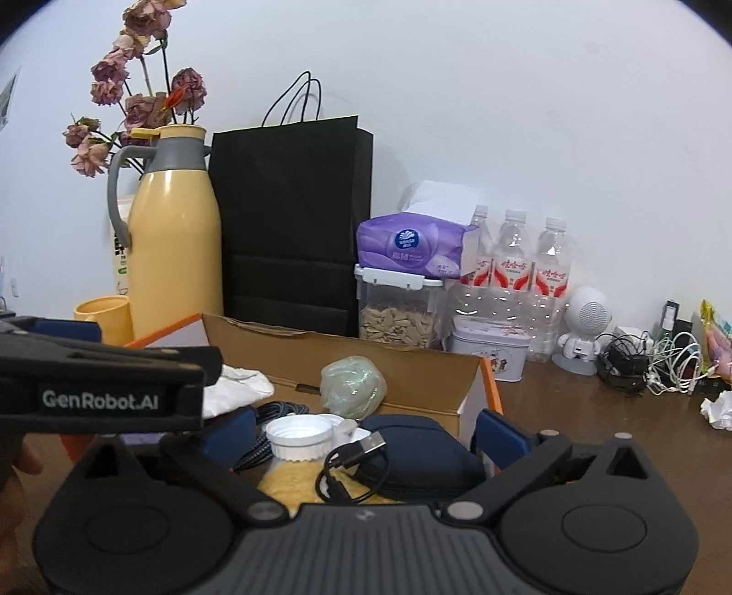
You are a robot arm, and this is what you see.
<question>nearer the camera? the spot at pixel (148, 290) or the spot at pixel (213, 398)</question>
<answer>The spot at pixel (213, 398), it seems.</answer>
<question>Estimate the camera's range to the spot at pixel (375, 255). Answer in inches.</question>
<answer>Roughly 16.6 inches from the viewpoint.</answer>
<question>Given 44 inches, is the spot at pixel (355, 329) nearer the camera than that?</question>
<answer>Yes.</answer>
<question>Depth to the spot at pixel (640, 398), please. Answer in inches.</question>
<answer>Close to 15.1 inches.</answer>
<question>Need the farther of the spot at pixel (215, 577) and the spot at pixel (563, 327) from the camera.</question>
<answer>Looks like the spot at pixel (563, 327).</answer>
<question>Distance, the spot at pixel (215, 577) to the spot at pixel (355, 329)? Answer in inches.</question>
<answer>approx 17.8 inches</answer>
